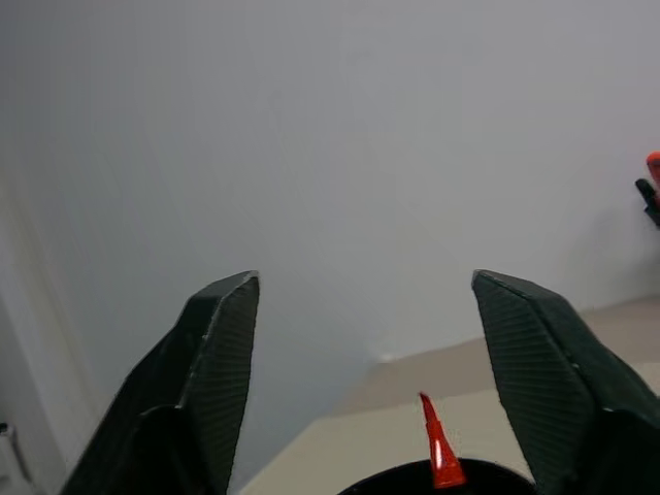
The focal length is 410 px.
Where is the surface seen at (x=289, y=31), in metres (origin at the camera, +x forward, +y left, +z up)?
(0.752, 0.074, 0.404)

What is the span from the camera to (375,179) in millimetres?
746

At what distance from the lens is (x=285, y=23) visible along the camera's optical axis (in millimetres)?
751

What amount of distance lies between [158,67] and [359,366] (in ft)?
2.453

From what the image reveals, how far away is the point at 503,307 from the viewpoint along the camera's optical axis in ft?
0.279

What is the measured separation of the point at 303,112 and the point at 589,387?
763 millimetres

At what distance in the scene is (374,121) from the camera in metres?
0.746

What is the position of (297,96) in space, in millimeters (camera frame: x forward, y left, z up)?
(763, 60, 286)

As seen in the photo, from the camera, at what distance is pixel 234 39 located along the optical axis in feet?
2.551

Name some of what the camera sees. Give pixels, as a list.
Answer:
- red marker [437, 456]

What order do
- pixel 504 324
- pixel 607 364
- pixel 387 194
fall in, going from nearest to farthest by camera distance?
pixel 607 364 < pixel 504 324 < pixel 387 194

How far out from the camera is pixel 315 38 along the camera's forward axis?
2.453ft

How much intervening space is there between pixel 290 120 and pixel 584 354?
0.764m

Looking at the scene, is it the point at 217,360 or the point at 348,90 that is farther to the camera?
the point at 348,90

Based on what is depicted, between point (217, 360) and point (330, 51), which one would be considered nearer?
point (217, 360)

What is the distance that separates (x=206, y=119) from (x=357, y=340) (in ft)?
1.772

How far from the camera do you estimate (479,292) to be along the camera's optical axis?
10.2 cm

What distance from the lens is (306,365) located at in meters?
0.839
